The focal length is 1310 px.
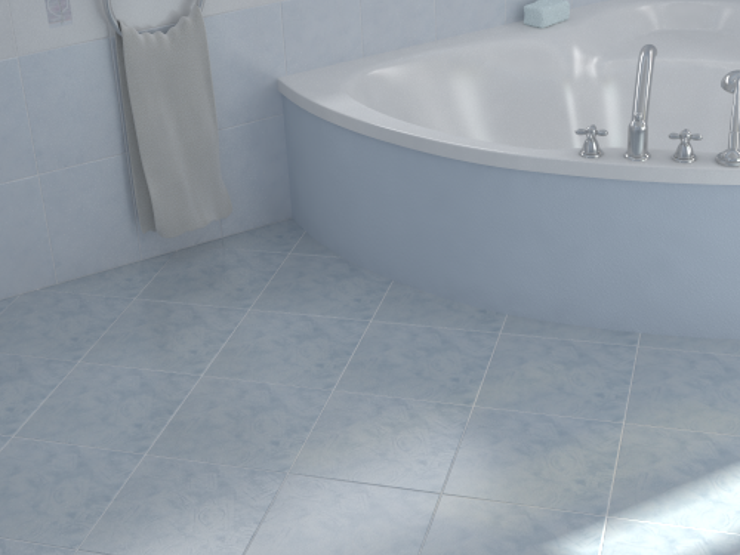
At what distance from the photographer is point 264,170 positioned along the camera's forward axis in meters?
3.84

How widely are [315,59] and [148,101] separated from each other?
21.6 inches

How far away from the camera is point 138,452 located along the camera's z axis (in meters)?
2.90

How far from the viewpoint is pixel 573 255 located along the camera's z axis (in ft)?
10.5

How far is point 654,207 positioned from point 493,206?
391 millimetres

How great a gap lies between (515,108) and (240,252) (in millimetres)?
938

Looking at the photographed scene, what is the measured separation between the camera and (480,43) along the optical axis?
394 centimetres

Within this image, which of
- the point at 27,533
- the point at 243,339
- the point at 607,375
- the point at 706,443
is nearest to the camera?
the point at 27,533

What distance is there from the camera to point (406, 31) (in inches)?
153

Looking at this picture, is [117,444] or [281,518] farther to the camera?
[117,444]

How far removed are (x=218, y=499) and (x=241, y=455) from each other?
159mm

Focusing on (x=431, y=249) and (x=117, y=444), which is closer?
(x=117, y=444)

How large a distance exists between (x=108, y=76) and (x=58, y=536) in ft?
4.44

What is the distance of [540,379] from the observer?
3087mm

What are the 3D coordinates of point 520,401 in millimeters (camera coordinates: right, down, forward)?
(339, 281, 3009)

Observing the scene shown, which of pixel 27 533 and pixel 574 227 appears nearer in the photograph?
pixel 27 533

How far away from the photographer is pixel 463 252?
11.0 feet

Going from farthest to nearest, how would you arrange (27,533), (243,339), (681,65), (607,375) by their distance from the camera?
(681,65)
(243,339)
(607,375)
(27,533)

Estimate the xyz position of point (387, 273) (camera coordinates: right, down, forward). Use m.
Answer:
(0.05, -0.01, 3.57)

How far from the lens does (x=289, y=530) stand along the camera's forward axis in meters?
2.64

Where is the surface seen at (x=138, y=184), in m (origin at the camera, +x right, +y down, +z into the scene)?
(-0.64, -0.26, 3.61)

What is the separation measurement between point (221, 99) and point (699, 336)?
1.45 metres

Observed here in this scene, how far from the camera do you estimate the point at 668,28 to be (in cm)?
420
